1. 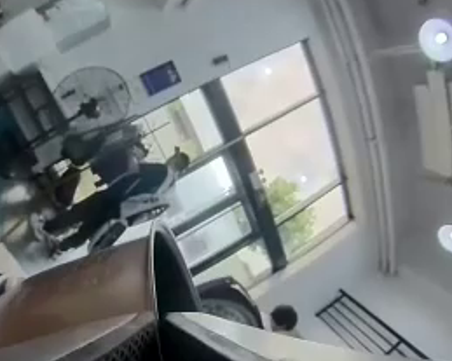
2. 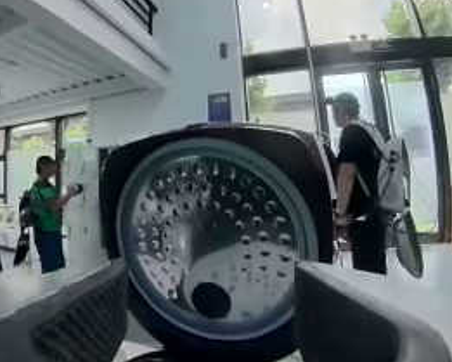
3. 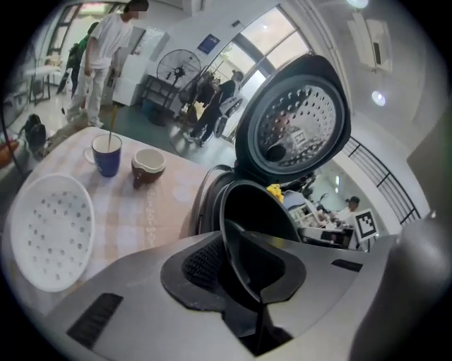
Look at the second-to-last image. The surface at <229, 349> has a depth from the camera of 1 ft.
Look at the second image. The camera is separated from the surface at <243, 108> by 10 ft.
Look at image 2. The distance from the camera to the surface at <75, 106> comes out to 12 ft.
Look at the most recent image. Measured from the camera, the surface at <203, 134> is 8 ft away.
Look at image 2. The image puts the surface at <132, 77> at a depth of 9 ft.
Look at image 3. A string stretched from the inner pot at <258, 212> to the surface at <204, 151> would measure 7 ft.
